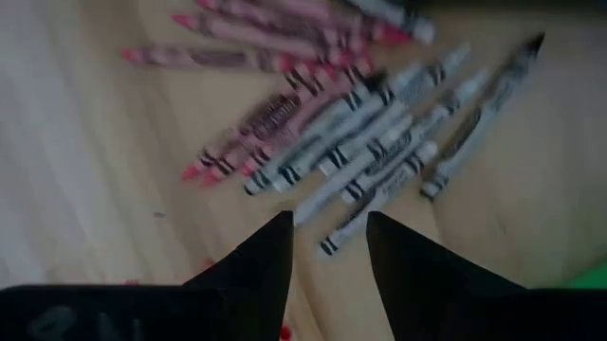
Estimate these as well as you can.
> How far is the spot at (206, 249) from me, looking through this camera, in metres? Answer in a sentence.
Seen from the camera, the spot at (206, 249) lies at a depth of 0.173 metres.
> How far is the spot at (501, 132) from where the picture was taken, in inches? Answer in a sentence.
Along the camera's viewing axis, the spot at (501, 132) is 5.9 inches out.
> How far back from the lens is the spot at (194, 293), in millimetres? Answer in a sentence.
The distance between the lens and the spot at (194, 293) is 35 millimetres.
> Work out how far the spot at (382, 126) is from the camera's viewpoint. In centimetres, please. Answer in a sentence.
The camera is separated from the spot at (382, 126) by 15.3 centimetres.
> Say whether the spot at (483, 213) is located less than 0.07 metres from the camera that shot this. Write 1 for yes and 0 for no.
0
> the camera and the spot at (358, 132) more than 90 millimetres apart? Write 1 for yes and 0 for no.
1
